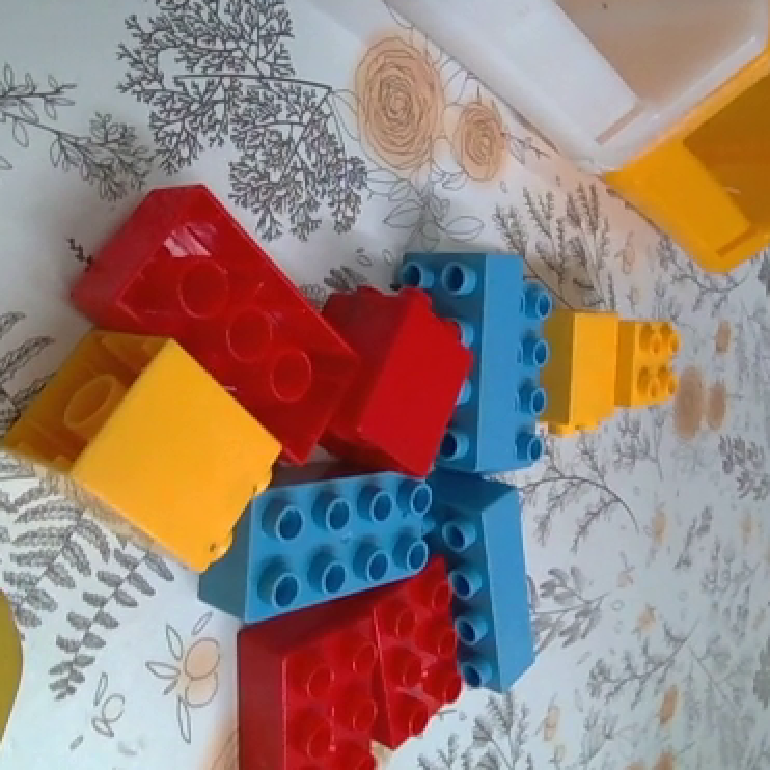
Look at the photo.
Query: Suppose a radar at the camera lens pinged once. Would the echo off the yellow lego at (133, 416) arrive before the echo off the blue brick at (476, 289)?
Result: yes
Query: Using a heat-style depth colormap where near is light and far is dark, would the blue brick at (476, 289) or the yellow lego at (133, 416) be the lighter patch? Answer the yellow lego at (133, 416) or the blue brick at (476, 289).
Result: the yellow lego
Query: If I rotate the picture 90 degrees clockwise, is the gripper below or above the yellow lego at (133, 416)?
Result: below
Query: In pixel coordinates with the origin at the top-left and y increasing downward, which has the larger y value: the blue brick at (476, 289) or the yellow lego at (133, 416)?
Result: the yellow lego
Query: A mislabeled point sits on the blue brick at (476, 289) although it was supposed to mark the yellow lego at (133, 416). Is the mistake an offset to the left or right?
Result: right
